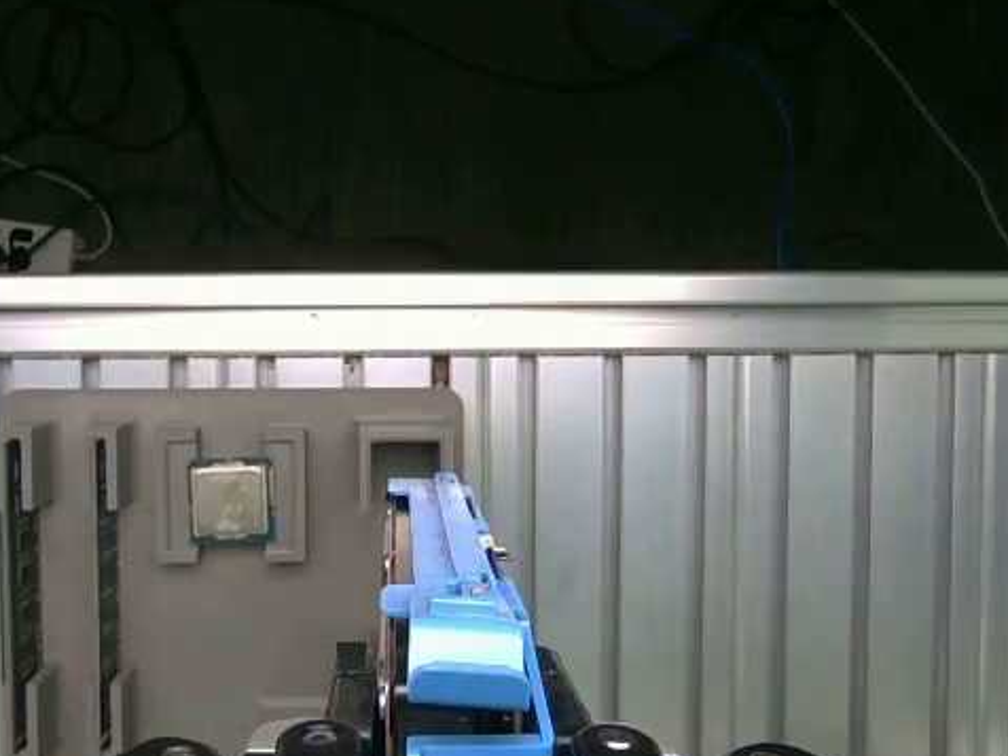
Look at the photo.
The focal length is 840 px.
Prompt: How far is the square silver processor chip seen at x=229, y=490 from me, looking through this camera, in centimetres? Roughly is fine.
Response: ~36cm

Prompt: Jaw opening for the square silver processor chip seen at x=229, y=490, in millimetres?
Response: ~34mm

